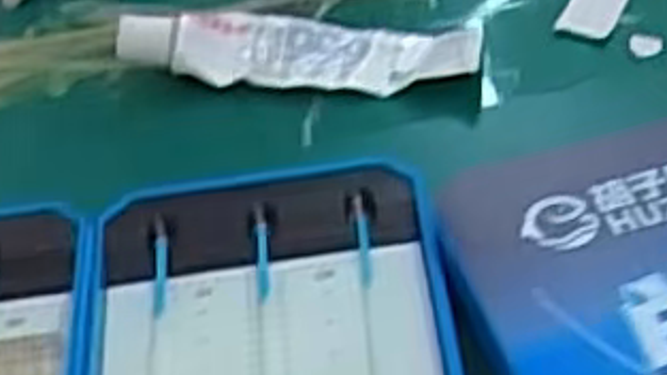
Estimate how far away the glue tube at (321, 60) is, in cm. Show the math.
Edge pixels: (114, 43), (480, 64)
True size ≈ 11.5 cm
Apparent size = √((480 - 114)² + (64 - 43)²) = 367 px
Focal length ≈ 1280 px
Depth = focal length · true size / apparent size = 1280 · 11.5 / 367 = 40.1 cm
